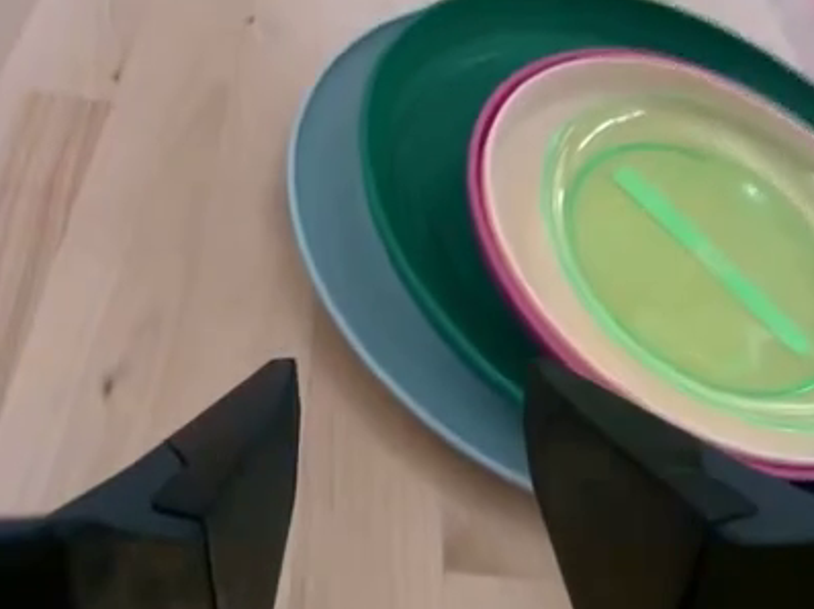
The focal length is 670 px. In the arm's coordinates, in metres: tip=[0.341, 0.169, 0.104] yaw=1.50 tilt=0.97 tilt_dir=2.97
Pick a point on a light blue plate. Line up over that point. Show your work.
Light blue plate: at (467, 413)
Spot straight below the gripper: (329, 560)
Gap right in the image ≈ 0.042 m
Gap up in the image ≈ 0.043 m
Image right, in the arm's axes = (cos(yaw), sin(yaw)) = (cos(1.50), sin(1.50)) = (0.071, 0.997)
Image up, in the arm's axes = (-sin(yaw), cos(yaw)) = (-0.997, 0.071)
Move = gap right * image right + gap up * image up = 0.042 * (0.071, 0.997) + 0.043 * (-0.997, 0.071) = (-0.040, 0.045) m
Target = tip + move = (0.341, 0.169) + (-0.040, 0.045) = (0.301, 0.214) m
Distance to move = sqrt((-0.040)^2 + 0.045^2) = 0.060 m
Lined up to begin with (within 0.02 m)? 0.060 >= 0.02, so no
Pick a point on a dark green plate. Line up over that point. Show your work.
Dark green plate: at (514, 23)
Spot straight below the gripper: (329, 560)
Gap right in the image ≈ 0.078 m
Gap up in the image ≈ 0.232 m
Image right, in the arm's axes = (cos(yaw), sin(yaw)) = (cos(1.50), sin(1.50)) = (0.071, 0.997)
Image up, in the arm's axes = (-sin(yaw), cos(yaw)) = (-0.997, 0.071)
Move = gap right * image right + gap up * image up = 0.078 * (0.071, 0.997) + 0.232 * (-0.997, 0.071) = (-0.226, 0.094) m
Target = tip + move = (0.341, 0.169) + (-0.226, 0.094) = (0.115, 0.263) m
Distance to move = sqrt((-0.226)^2 + 0.094^2) = 0.245 m
Lined up to begin with (within 0.02 m)? 0.245 >= 0.02, so no
